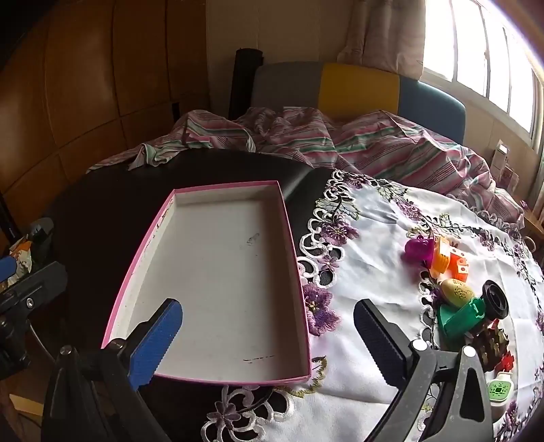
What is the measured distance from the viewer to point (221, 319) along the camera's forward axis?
0.642 feet

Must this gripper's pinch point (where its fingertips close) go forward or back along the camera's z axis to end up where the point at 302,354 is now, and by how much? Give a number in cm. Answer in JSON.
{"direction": "forward", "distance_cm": 2.7}

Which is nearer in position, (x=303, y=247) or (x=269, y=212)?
(x=303, y=247)

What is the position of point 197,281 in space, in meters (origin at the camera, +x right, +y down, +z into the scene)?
(-0.081, 0.051, 0.231)

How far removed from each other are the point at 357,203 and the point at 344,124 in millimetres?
535

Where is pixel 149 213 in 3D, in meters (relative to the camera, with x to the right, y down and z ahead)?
(-0.225, -0.047, 0.353)

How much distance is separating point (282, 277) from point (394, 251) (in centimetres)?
18.0

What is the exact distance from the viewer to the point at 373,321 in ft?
0.27

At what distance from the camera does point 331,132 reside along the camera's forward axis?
2.268 ft

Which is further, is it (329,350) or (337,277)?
(337,277)

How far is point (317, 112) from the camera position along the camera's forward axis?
74.4 centimetres

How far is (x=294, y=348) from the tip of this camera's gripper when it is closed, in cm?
8.0

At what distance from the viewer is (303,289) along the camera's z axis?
8.77 inches

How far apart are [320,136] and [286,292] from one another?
1.957 ft

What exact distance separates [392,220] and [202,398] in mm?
376

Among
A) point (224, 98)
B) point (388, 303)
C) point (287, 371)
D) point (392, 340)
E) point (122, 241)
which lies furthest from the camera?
point (224, 98)

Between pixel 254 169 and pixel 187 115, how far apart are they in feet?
1.61

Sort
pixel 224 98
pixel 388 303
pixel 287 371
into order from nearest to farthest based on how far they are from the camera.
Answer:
pixel 287 371, pixel 388 303, pixel 224 98

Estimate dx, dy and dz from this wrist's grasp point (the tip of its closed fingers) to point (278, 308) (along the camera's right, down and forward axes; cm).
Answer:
(1.1, 3.6, 7.5)

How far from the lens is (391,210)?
1.131 ft

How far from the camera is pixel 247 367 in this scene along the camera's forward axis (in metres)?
0.16

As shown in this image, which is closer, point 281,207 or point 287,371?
point 287,371

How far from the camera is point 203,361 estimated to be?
16.1 cm

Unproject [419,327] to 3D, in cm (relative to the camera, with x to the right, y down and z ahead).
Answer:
(17.7, 10.5, 17.9)

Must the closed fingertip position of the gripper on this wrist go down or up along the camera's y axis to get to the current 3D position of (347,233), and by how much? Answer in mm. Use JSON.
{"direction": "up", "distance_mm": 43}

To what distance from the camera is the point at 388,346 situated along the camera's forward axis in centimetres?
6.7

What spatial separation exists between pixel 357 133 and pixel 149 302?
766mm
